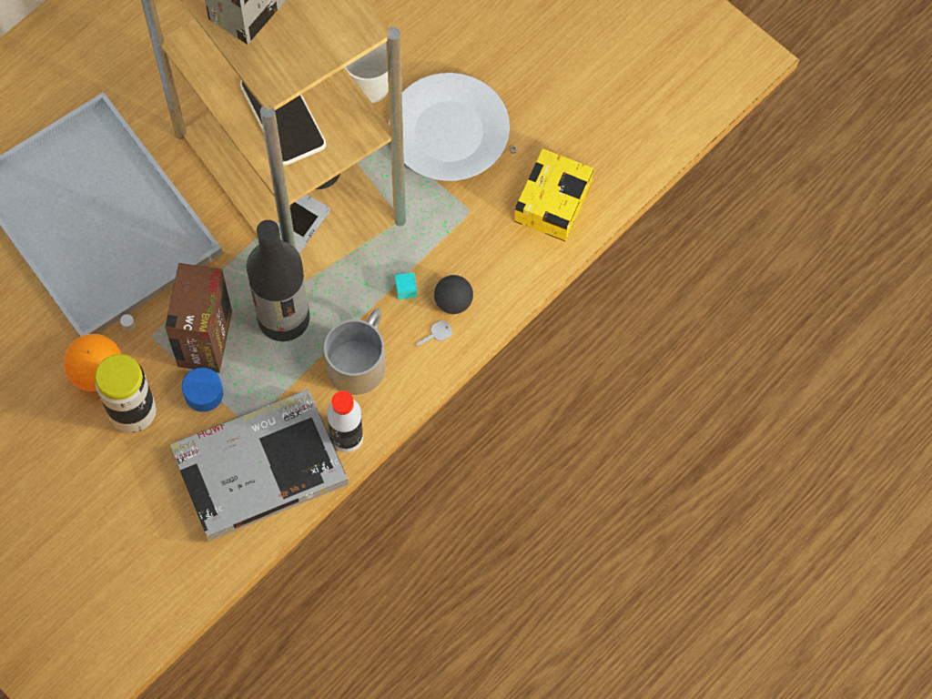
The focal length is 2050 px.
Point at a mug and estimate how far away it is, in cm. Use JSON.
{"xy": [356, 355], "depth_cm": 293.3}
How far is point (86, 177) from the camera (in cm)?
303.0
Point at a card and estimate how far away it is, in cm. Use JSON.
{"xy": [306, 219], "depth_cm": 300.2}
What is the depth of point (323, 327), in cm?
295.2
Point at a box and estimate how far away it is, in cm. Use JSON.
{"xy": [553, 195], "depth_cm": 297.4}
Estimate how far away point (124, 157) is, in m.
3.043
